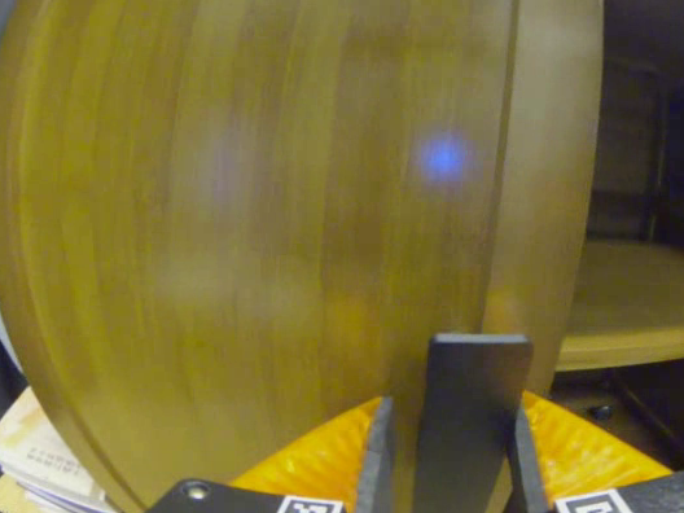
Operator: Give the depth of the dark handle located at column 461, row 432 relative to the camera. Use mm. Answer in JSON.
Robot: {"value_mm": 112}
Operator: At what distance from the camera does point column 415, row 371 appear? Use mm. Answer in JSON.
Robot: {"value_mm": 130}
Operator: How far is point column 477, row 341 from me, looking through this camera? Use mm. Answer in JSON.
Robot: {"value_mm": 103}
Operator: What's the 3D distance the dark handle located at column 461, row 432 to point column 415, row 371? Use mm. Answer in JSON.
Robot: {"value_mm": 28}
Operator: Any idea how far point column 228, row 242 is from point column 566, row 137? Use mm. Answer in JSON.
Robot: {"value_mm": 105}
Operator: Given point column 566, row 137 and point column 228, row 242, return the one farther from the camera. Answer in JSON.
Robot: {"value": "point column 228, row 242"}
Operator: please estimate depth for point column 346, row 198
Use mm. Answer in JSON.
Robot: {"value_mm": 117}
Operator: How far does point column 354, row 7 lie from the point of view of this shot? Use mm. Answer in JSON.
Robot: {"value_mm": 99}
